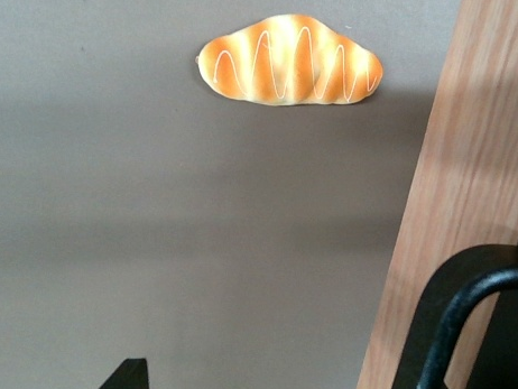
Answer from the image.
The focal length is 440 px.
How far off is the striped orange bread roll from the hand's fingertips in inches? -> about 8.0 inches
